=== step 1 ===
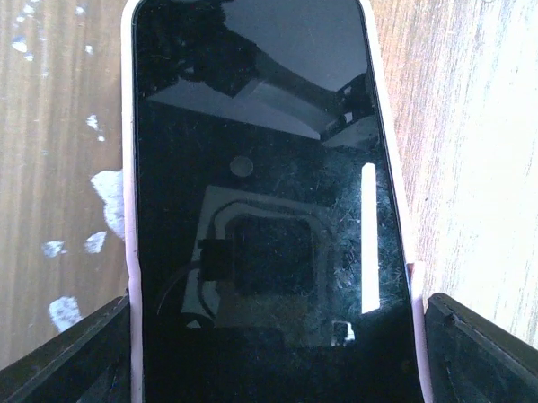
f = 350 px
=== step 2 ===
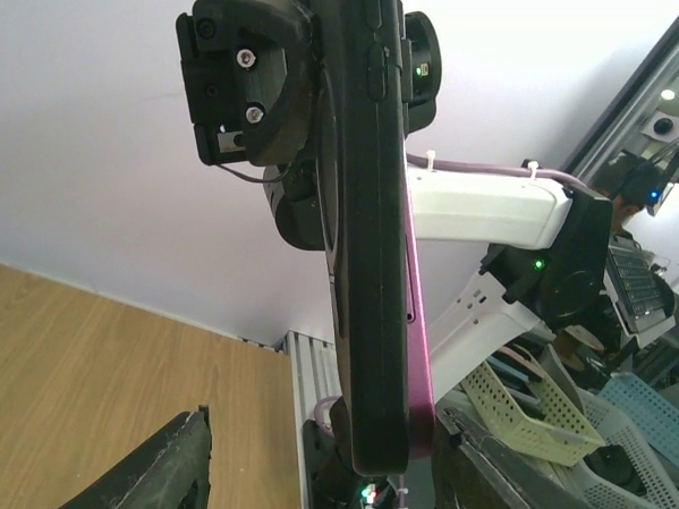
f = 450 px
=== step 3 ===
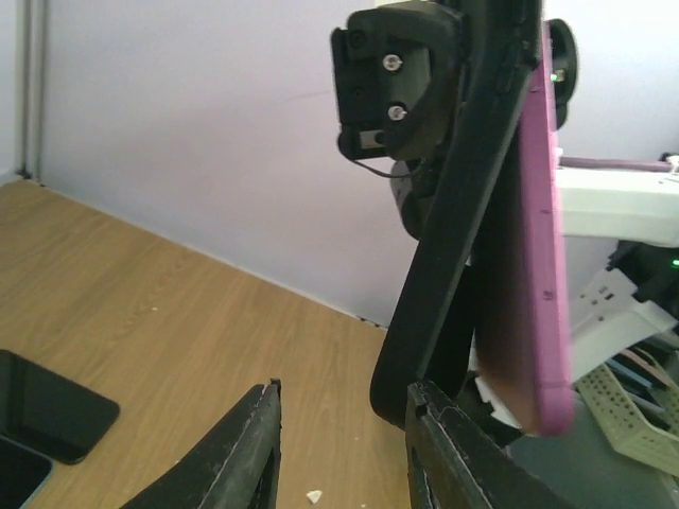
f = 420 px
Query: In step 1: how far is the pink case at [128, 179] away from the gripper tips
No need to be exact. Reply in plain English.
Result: About 6 cm straight-line.
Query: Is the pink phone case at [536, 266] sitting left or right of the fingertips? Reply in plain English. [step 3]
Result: Confirmed: right.
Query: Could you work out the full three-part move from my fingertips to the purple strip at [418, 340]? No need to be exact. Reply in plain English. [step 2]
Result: 2 cm right, 2 cm up and 1 cm forward to reach the purple strip at [418, 340].
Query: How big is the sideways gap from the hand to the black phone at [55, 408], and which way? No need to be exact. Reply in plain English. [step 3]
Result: It comes to 28 cm left.
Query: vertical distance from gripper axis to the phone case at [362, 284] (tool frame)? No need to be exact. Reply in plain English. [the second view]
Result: Should be 3 cm up.
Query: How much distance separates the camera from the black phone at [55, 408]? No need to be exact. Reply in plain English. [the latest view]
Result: Close to 41 cm.
